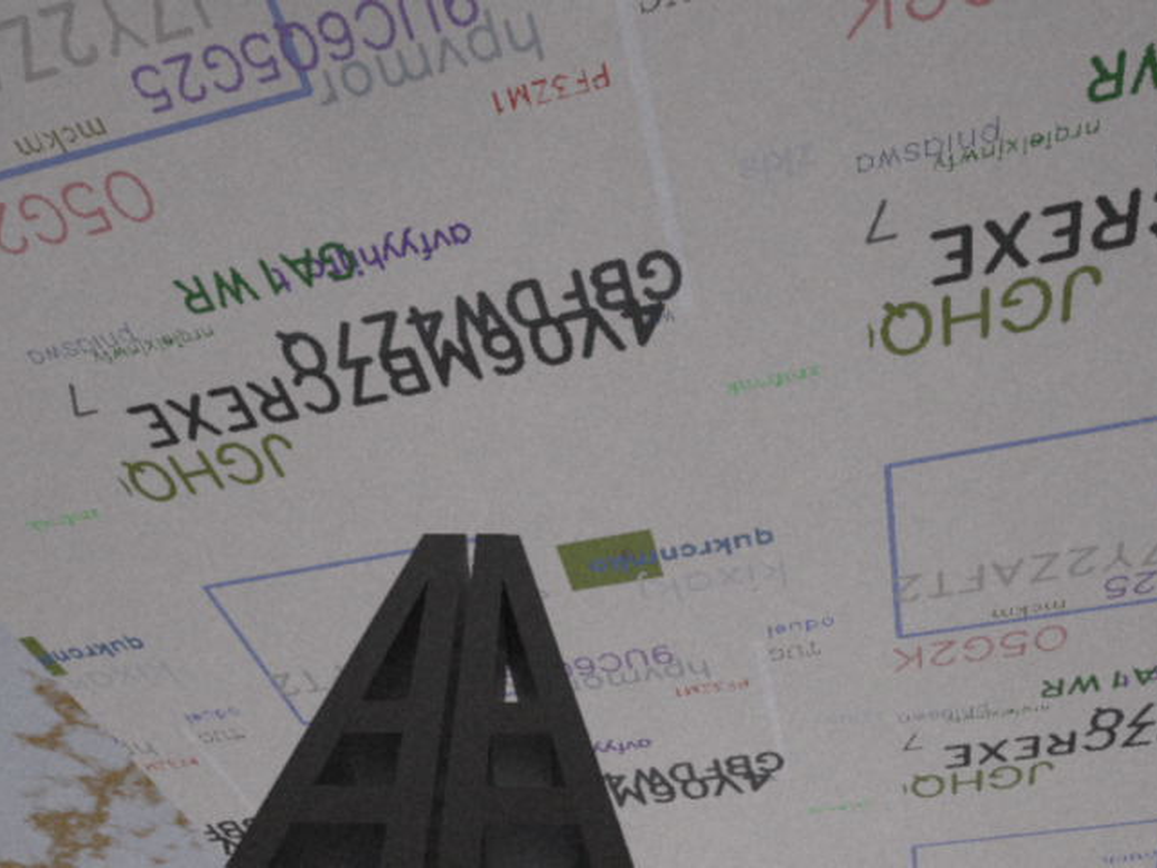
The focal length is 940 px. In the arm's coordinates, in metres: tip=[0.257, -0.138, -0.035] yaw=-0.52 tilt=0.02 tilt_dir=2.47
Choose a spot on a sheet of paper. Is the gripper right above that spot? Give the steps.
Sheet of paper: at (639, 328)
Going straight down, the gripper lands at: (495, 412)
Offset right in the image ≈ 0.018 m
Offset up in the image ≈ 0.014 m
Image right, in the arm's axes = (cos(yaw), sin(yaw)) = (cos(-0.52), sin(-0.52)) = (0.868, -0.497)
Image up, in the arm's axes = (-sin(yaw), cos(yaw)) = (0.497, 0.868)
Move = offset right * image right + offset up * image up = 0.018 * (0.868, -0.497) + 0.014 * (0.497, 0.868) = (0.023, 0.003) m
Target = tip + move = (0.257, -0.138) + (0.023, 0.003) = (0.280, -0.135) m
Length of the move = sqrt(0.023^2 + 0.003^2) = 0.023 m
Lined up (within 0.02 m)? 0.023 >= 0.02, so no
